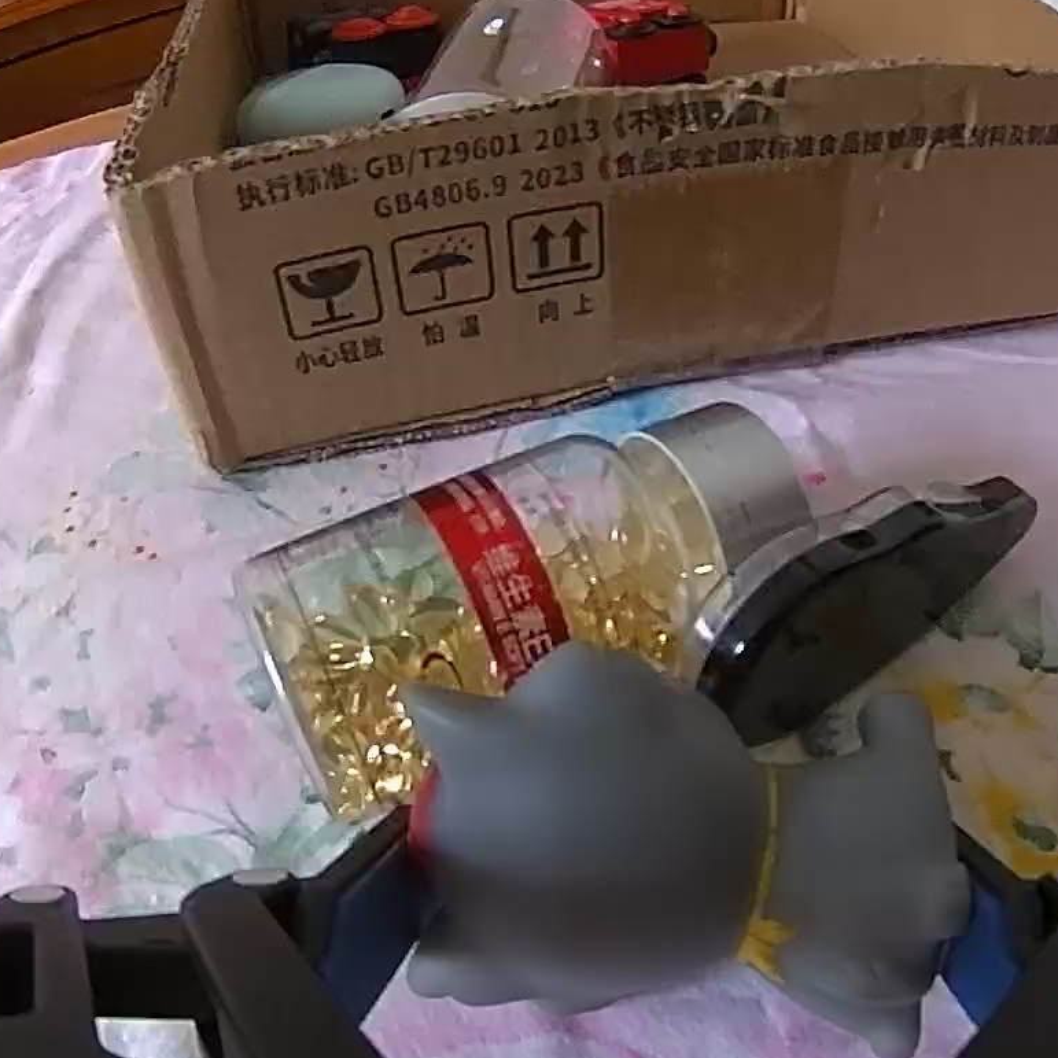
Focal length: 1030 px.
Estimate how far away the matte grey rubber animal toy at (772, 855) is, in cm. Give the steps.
Physical size ≈ 6.6 cm
Endpoints: (417, 809), (964, 880)
Size in the image = √((964 - 417)² + (880 - 809)²) = 552 px
Distance from the camera = focal length × physical size / size in the image = 1030 × 6.6 / 552 = 12.3 cm
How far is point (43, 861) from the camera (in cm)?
15.4
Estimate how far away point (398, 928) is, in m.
0.113
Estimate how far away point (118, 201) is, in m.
0.161
